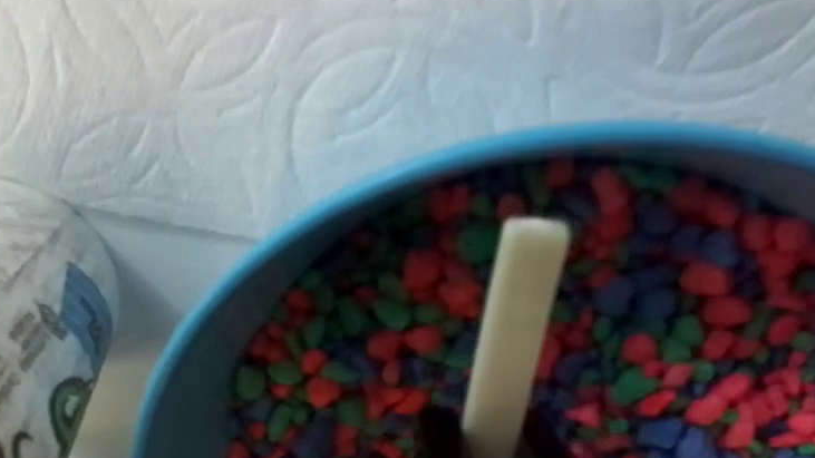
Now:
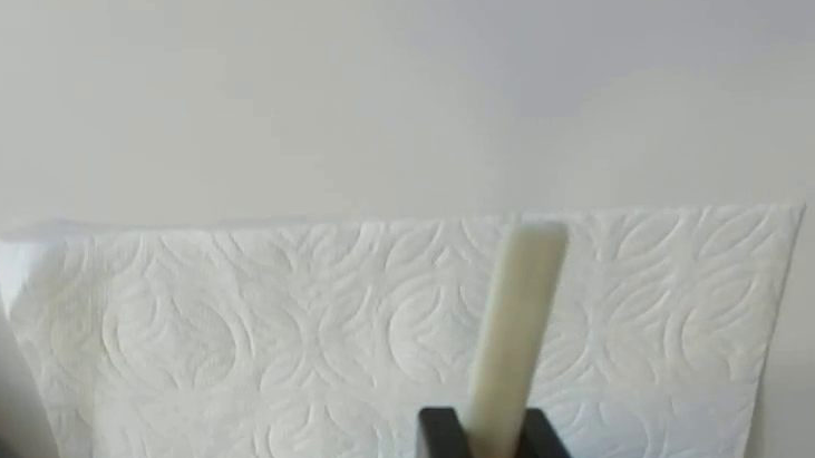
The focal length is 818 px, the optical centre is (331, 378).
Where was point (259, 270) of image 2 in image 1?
out of view
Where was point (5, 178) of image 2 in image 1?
out of view
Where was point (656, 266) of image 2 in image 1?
out of view
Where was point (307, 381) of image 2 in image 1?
out of view
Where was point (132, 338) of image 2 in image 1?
out of view
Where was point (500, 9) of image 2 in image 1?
out of view
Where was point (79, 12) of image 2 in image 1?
out of view
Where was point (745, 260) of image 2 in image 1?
out of view
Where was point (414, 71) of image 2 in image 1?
out of view
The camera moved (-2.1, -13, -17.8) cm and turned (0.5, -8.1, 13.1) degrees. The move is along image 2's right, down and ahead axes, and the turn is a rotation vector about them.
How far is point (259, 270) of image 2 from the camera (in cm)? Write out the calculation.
In image 1: out of view, so can't triangulate
Depth by eye: about 28.9 cm
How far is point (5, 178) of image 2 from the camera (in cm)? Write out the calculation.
In image 1: out of view, so can't triangulate
Depth by eye: about 27.9 cm
